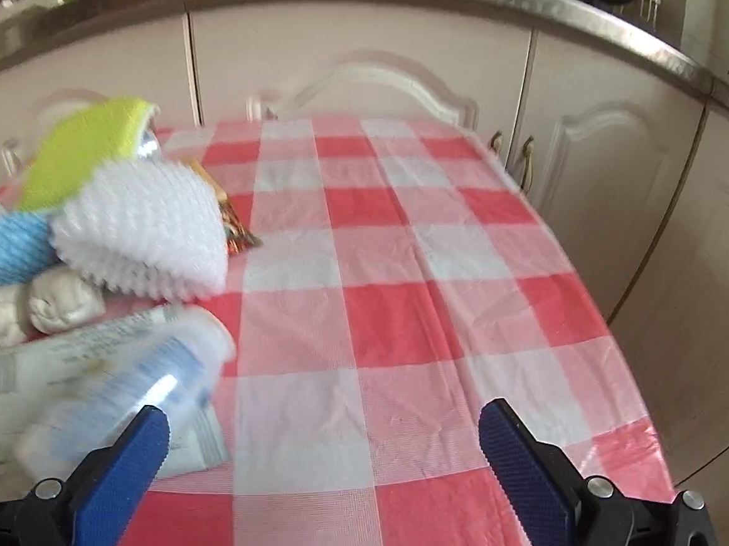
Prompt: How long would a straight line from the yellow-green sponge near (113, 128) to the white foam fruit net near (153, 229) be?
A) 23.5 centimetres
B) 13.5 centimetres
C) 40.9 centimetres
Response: B)

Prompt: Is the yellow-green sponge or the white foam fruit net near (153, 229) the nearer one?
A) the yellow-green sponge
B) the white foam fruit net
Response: B)

